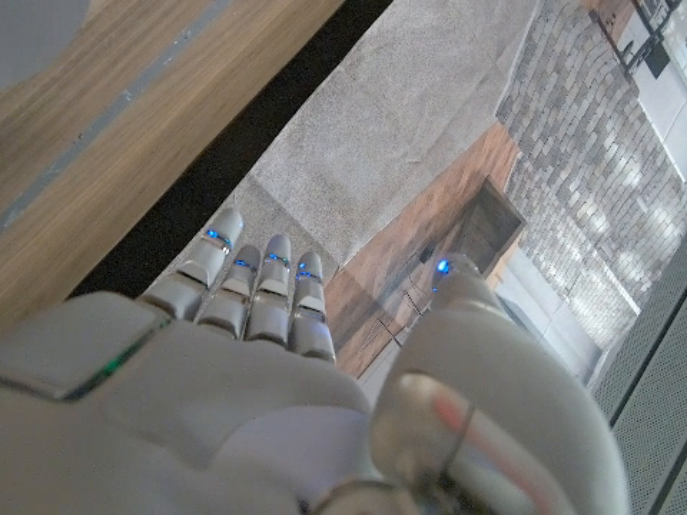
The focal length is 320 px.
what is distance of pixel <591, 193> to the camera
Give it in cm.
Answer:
Maybe 68.2 cm.
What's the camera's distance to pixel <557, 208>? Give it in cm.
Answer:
About 65.4 cm.
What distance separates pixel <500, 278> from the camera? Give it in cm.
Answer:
Pixel <500, 278> sits about 61.3 cm away.
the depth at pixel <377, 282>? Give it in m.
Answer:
The camera is 0.533 m from pixel <377, 282>.
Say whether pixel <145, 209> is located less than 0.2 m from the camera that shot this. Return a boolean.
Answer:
false
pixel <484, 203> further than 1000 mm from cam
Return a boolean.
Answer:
false
